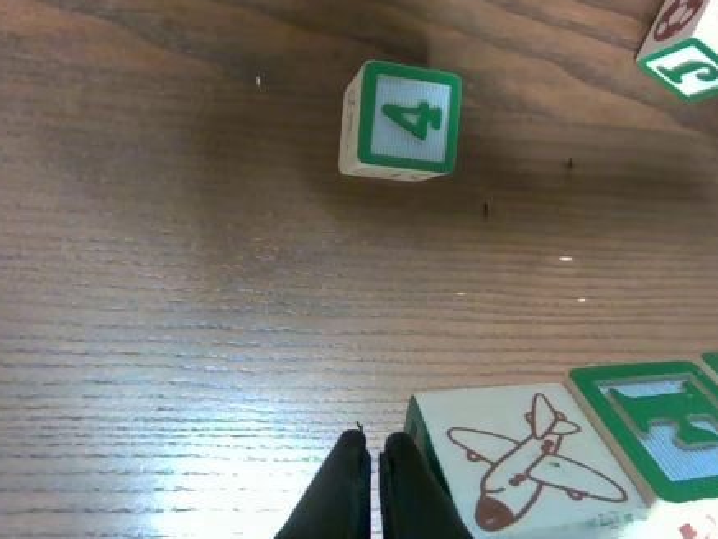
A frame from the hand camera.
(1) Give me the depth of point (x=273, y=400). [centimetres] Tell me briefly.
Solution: Roughly 18.1 centimetres.
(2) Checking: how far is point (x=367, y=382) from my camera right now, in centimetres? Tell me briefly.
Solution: Estimated at 18.8 centimetres.
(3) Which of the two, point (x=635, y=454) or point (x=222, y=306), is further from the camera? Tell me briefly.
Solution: Point (x=222, y=306), I'd say.
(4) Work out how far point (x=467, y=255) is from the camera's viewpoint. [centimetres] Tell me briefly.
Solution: Around 19.2 centimetres.
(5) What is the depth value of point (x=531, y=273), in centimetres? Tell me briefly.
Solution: Around 19.8 centimetres.
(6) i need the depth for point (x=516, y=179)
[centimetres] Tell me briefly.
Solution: That's 19.4 centimetres.
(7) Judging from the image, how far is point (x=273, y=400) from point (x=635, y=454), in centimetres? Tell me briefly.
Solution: Around 12.3 centimetres.
